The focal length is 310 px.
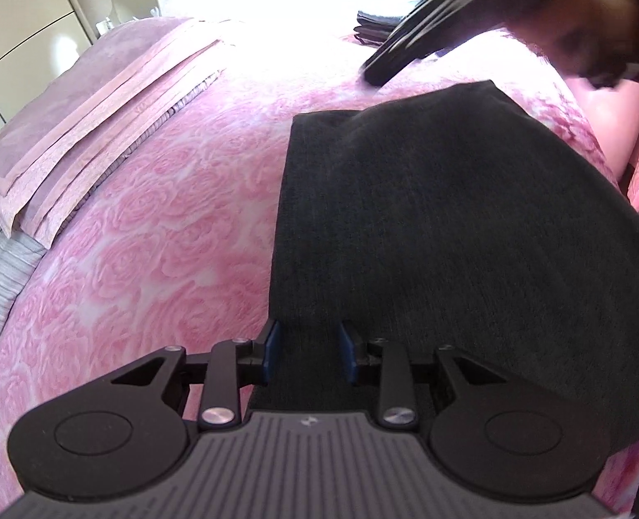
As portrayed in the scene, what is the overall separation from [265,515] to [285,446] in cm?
1.7

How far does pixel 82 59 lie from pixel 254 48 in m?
0.559

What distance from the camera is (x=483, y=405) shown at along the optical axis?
59 millimetres

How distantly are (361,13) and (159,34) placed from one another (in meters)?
0.485

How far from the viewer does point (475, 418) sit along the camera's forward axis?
0.056 m

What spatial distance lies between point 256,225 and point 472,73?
399mm

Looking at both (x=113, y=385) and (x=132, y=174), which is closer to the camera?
(x=113, y=385)

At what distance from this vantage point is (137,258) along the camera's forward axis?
1.072ft

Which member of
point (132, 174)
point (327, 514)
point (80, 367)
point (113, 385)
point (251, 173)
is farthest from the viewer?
point (132, 174)

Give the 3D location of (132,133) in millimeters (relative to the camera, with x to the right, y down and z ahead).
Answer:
(-418, -284, 565)

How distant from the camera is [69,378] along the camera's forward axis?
0.777 feet

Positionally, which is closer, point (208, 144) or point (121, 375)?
point (121, 375)

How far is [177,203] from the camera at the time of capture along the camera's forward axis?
37.6 centimetres

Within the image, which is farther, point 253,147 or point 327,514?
point 253,147

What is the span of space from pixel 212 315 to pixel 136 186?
36.6 centimetres

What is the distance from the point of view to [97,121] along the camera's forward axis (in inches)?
18.31

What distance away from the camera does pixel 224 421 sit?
0.059 metres

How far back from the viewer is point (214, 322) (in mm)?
230

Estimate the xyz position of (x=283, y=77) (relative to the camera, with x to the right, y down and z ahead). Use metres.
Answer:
(-0.074, -0.385, 0.574)

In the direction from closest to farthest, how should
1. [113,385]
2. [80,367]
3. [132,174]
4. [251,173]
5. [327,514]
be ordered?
[327,514]
[113,385]
[80,367]
[251,173]
[132,174]

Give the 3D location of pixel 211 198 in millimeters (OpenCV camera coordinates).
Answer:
(-130, -73, 353)

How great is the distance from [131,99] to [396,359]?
0.729 m

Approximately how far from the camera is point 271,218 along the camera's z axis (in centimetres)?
29.1
